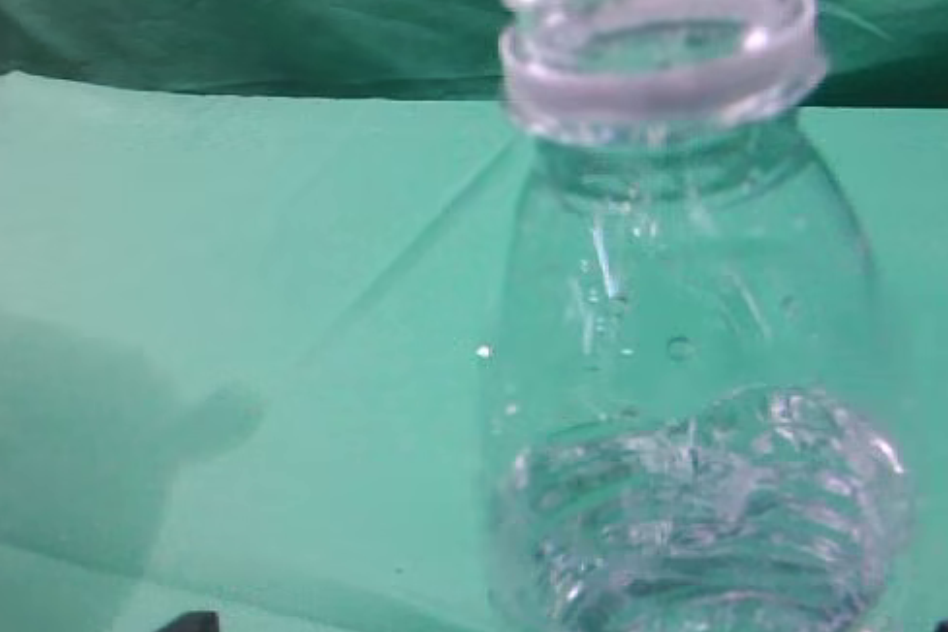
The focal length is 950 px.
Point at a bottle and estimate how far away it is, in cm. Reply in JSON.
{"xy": [726, 227], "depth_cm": 40.7}
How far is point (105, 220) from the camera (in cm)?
49.5
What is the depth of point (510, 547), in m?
0.275
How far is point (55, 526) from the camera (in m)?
0.315
